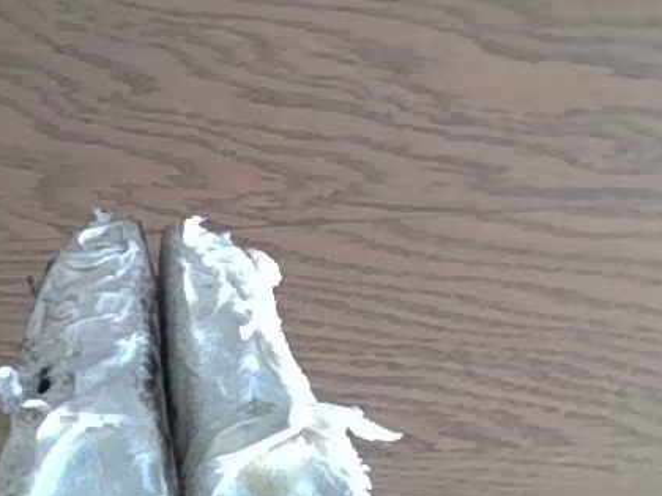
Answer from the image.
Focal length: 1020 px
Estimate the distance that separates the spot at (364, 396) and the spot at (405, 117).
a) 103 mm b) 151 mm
b
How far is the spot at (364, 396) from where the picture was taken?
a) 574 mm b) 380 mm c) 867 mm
a
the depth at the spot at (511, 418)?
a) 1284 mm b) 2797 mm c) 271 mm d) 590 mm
d
